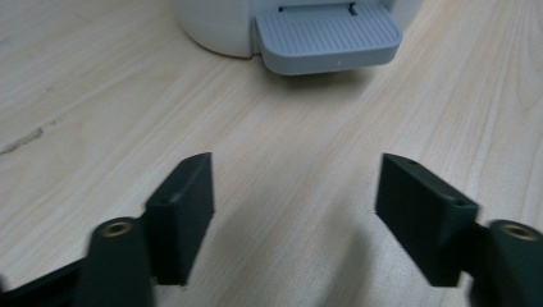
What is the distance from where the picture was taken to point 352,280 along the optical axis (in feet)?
0.348

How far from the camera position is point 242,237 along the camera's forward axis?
4.48 inches

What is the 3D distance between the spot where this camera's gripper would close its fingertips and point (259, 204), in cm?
2.2

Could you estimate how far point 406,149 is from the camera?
13.8 centimetres

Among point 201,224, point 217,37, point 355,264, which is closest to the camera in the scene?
point 201,224

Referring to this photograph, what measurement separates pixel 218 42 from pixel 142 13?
0.241ft

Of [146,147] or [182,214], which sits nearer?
[182,214]

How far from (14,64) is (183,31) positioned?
0.099m

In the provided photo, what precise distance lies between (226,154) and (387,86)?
0.329 feet

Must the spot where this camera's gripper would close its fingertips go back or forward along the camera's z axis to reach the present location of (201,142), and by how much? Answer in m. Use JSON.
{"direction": "forward", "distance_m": 0.023}

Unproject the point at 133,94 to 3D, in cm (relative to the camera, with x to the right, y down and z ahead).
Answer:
(-7.6, -3.3, 15.2)

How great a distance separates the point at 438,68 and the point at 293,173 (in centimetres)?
11.7

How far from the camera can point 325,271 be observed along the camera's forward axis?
4.24 inches

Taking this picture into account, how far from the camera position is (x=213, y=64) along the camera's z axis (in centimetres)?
16.5

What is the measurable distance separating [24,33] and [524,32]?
330 mm

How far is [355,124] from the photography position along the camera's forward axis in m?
0.145

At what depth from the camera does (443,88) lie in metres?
0.160

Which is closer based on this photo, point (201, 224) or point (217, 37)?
point (201, 224)

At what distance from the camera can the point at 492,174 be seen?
13.1 cm

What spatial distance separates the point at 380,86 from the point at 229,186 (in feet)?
0.340

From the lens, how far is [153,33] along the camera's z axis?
0.179 meters

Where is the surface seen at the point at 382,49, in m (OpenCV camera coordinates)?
(0.052, -0.049, 0.131)

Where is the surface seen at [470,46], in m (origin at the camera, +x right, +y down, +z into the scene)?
(0.130, -0.070, 0.181)

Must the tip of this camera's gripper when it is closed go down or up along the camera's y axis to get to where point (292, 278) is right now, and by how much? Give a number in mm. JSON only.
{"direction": "down", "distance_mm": 40}

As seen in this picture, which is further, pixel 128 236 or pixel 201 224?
pixel 201 224

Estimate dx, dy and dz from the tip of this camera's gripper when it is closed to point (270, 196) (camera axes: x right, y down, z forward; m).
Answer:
(-0.010, 0.011, 0.010)

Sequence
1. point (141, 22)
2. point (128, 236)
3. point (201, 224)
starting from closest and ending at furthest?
point (128, 236) → point (201, 224) → point (141, 22)
